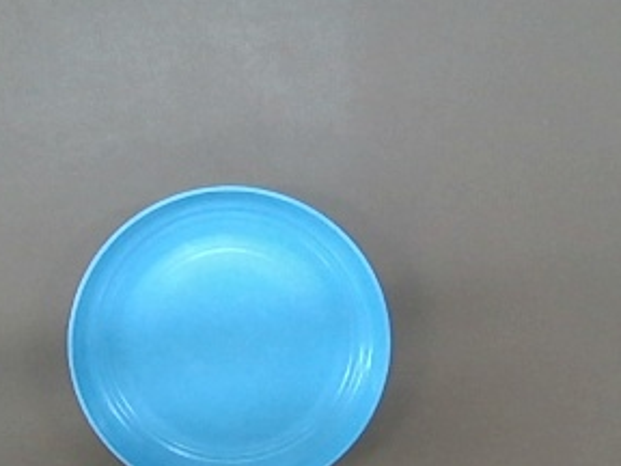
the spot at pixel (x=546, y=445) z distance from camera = 22.2 in
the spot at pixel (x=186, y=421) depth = 20.7 in
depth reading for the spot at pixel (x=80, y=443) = 20.7 in
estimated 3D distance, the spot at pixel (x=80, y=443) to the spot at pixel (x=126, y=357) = 2.7 in
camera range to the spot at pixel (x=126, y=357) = 20.3 in
